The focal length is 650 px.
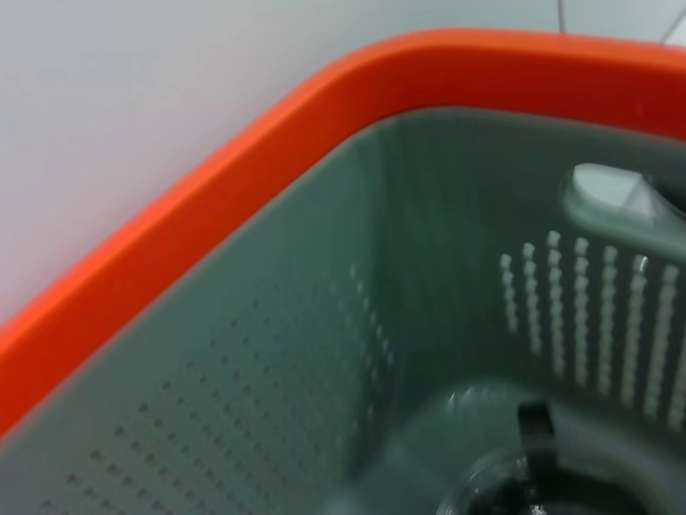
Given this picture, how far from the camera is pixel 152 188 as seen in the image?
8.85 inches

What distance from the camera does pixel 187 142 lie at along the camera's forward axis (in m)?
0.228

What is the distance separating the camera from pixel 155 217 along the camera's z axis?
0.207 m

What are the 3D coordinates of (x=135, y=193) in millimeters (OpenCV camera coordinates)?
(-68, -23, 222)

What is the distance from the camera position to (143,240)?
205 mm

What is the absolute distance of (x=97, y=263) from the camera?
0.196 m

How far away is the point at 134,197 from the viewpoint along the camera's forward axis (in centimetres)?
22.2

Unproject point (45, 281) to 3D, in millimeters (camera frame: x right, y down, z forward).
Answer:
(-93, 6, 210)

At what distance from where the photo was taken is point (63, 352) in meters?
0.200

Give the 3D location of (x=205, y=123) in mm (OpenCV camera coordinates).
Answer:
(-46, -49, 231)

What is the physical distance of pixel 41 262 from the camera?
208 millimetres

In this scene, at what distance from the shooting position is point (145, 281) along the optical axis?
0.690 ft
